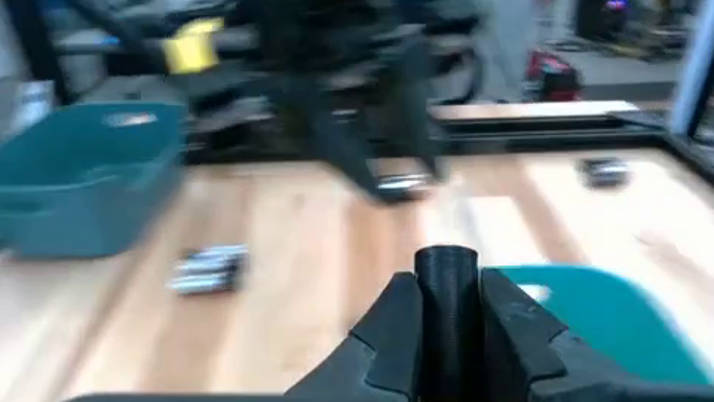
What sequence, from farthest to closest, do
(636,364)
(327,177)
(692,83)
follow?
(692,83) > (327,177) > (636,364)

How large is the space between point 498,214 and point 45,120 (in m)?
0.493

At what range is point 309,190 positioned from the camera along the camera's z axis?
54.0cm

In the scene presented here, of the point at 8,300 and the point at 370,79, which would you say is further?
the point at 8,300

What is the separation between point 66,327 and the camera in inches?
14.51

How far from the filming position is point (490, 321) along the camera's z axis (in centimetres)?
8.1

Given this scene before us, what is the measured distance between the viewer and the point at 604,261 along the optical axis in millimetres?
406

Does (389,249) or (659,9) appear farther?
(659,9)

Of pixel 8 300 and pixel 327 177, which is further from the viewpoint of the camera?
pixel 327 177

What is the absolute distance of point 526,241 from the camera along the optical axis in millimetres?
438

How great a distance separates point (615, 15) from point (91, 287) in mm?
4910

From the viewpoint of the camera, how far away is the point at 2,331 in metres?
0.369

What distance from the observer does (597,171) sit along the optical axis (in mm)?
520

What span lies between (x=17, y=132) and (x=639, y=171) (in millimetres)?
677

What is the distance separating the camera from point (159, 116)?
0.569 m

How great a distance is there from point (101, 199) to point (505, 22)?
2.084 metres

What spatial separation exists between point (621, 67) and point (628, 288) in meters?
4.083

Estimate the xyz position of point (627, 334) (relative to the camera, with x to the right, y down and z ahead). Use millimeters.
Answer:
(154, 76, 262)

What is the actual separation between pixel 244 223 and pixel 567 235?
31.5 cm

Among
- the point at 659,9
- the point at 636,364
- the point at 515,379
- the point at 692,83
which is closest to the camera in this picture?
the point at 515,379

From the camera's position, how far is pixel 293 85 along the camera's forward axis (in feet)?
0.819

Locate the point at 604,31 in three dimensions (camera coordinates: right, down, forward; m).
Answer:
(2.286, -1.559, 4.330)

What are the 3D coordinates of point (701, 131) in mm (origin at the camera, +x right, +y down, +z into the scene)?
(1713, -348, 2292)
